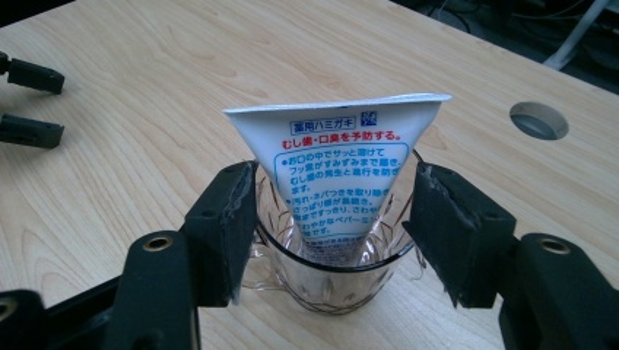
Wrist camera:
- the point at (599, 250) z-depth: 0.218m.
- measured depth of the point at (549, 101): 0.304m.
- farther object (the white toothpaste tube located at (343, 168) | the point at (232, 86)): The point at (232, 86).
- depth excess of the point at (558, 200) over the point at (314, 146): 0.147m.
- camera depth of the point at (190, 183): 0.257m.
